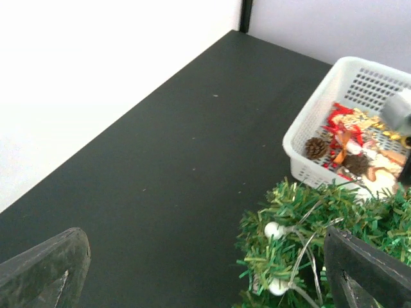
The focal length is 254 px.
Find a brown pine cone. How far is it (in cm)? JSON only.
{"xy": [315, 147], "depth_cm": 50.1}
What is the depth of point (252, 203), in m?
0.472
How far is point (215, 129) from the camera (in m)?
0.578
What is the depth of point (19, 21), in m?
0.349
